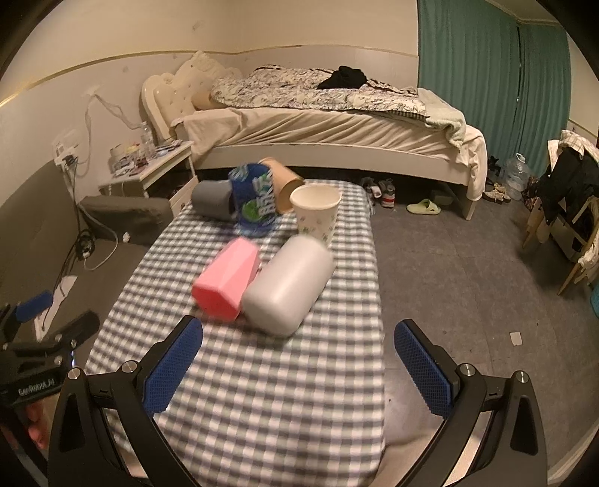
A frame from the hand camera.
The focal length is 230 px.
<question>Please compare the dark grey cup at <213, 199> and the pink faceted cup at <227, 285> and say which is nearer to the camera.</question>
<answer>Weighing the dark grey cup at <213, 199> against the pink faceted cup at <227, 285> for camera distance, the nearer is the pink faceted cup.</answer>
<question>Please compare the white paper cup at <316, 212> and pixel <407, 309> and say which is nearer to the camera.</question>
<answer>Weighing the white paper cup at <316, 212> against pixel <407, 309> for camera distance, the nearer is the white paper cup at <316, 212>.</answer>
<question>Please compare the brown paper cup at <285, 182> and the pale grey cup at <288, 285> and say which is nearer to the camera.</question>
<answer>Weighing the brown paper cup at <285, 182> against the pale grey cup at <288, 285> for camera distance, the nearer is the pale grey cup.</answer>
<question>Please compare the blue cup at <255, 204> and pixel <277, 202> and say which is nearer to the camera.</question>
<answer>Weighing the blue cup at <255, 204> against pixel <277, 202> for camera distance, the nearer is the blue cup at <255, 204>.</answer>
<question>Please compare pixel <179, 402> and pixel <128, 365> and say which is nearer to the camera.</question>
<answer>Weighing pixel <179, 402> against pixel <128, 365> for camera distance, the nearer is pixel <128, 365>.</answer>
